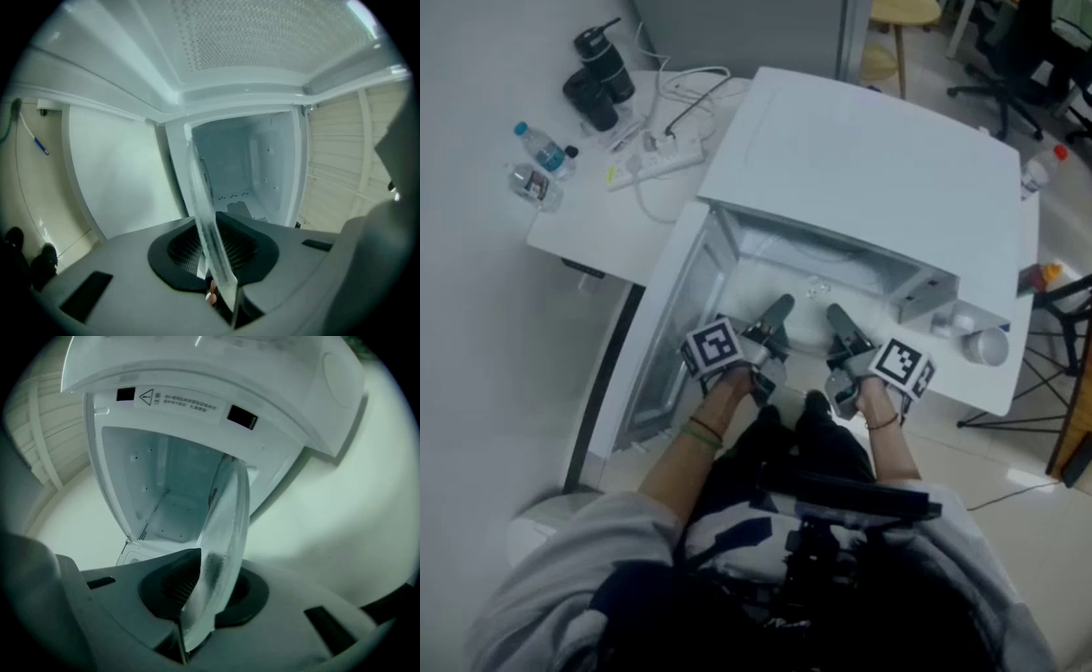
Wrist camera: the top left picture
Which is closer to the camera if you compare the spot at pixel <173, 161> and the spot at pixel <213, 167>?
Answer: The spot at pixel <173, 161> is closer.
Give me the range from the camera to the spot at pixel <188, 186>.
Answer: Somewhere near 15.9 cm.
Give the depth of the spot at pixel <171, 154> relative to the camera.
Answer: It's 14.7 cm away.
